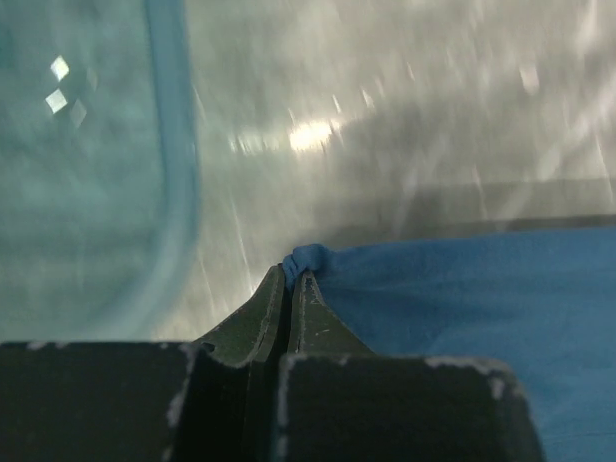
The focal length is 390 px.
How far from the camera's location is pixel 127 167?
7.68 inches

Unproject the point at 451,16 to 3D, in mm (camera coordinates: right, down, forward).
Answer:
(61, -91, 165)

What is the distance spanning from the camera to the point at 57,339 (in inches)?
8.69

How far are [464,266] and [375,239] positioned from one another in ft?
0.14

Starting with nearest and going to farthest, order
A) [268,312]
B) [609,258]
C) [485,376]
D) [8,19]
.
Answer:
1. [485,376]
2. [268,312]
3. [609,258]
4. [8,19]

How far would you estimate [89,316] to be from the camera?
0.706 ft

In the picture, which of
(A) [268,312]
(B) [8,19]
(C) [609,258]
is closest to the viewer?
(A) [268,312]

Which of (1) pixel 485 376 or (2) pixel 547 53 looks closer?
(1) pixel 485 376

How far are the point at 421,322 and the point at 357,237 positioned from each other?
0.05 m

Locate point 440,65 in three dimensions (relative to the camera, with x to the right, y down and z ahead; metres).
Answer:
(0.058, -0.072, 0.169)

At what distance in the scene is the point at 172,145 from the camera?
0.19m

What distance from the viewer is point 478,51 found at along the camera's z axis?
0.17m

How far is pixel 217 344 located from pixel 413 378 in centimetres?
5.4

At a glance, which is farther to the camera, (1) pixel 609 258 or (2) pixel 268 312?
(1) pixel 609 258

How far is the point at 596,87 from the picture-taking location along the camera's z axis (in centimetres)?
16.3

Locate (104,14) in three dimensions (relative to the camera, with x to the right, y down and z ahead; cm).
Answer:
(-9.5, -10.1, 18.1)

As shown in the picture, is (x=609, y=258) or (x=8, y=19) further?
(x=8, y=19)

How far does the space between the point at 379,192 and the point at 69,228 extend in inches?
6.37

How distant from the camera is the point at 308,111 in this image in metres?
0.18

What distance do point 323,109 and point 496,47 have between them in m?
0.08

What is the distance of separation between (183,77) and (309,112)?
6.2 centimetres

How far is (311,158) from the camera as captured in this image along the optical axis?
0.18m

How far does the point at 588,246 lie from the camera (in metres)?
0.16
